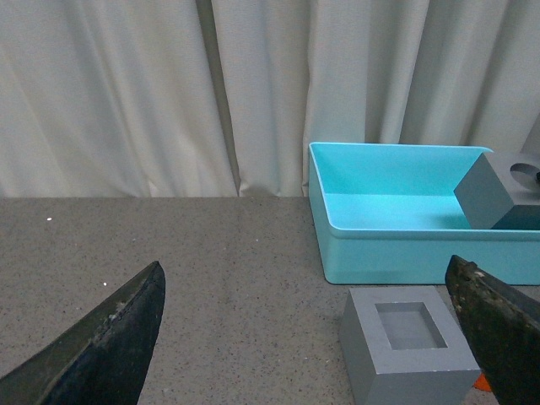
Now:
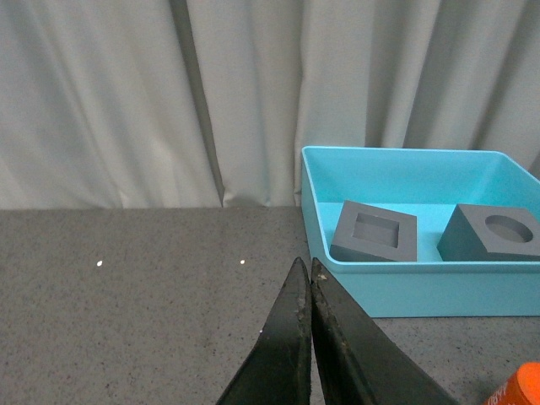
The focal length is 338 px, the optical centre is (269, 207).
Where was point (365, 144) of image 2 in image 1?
[365, 141]
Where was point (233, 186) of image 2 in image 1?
[248, 177]
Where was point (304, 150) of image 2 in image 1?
[311, 146]
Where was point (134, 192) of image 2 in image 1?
[162, 183]
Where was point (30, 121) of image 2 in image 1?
[79, 119]
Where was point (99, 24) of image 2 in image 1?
[141, 38]
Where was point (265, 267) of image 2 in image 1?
[277, 244]
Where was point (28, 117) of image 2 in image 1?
[77, 115]
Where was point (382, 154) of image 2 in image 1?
[380, 149]
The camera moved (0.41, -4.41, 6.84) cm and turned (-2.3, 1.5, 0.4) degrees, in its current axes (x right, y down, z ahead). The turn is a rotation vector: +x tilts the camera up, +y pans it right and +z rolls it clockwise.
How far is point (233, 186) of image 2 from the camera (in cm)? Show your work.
Match in image 1: (248, 177)
Lens distortion: small
Corrected for the turn = (248, 177) rotated by (2.3, -1.5, -0.4) degrees = (239, 163)
Shift in y = 163 - 186 = -23 px
Pixels from centre = 163 - 207 = -44 px
Depth = (focal length * move down - pixels from centre * move ahead) / shift = (338 * (-4.41) - (-44) * 6.84) / (-23) = (-1490.58 - (-300.96)) / (-23) = -1189.62 / (-23) = 51.7 cm
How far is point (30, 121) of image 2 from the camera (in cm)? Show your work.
Match in image 1: (79, 119)
Lens distortion: small
Corrected for the turn = (79, 119) rotated by (2.3, -1.5, -0.4) degrees = (64, 104)
Shift in x = 64 - 30 = 34 px
Pixels from centre = 64 - 269 = -205 px
Depth = (focal length * move right - pixels from centre * move ahead) / shift = (338 * 0.41 - (-205) * 6.84) / 34 = (138.58 - (-1402.2)) / 34 = 1540.78 / 34 = 45.3 cm
